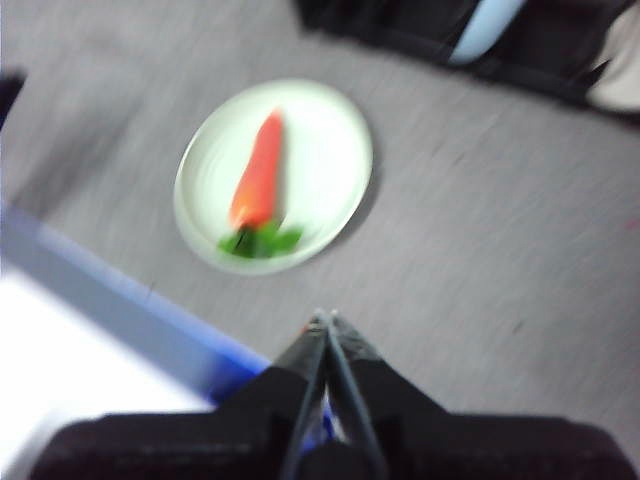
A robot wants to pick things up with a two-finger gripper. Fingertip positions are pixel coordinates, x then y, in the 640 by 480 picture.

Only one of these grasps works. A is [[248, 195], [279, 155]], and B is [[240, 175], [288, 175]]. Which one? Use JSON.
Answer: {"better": "B", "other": "too_narrow"}

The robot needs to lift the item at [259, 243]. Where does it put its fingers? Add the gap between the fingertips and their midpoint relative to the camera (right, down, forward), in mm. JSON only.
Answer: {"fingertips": [[237, 172], [293, 175]], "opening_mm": 62, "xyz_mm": [-66, -68, 469]}

